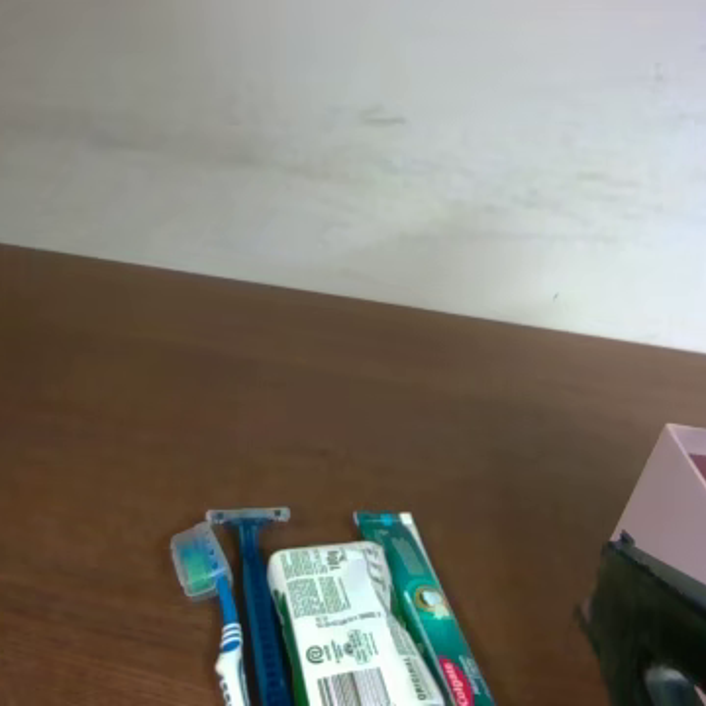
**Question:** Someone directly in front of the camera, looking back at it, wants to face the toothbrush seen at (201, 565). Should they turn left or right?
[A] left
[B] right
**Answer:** [B] right

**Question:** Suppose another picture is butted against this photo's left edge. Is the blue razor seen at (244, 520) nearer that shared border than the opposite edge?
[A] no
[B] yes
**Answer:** [B] yes

